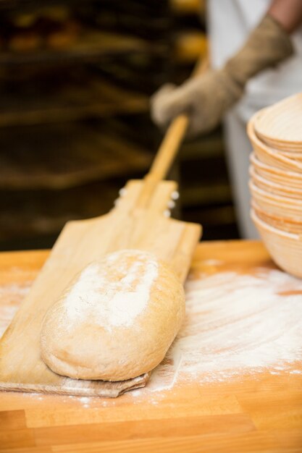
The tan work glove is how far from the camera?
2.00 m.

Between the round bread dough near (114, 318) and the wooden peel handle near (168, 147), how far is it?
0.66 m.

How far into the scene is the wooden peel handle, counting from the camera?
1.81 m.

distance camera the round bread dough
1.21 m.

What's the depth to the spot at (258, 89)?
2.13 m.

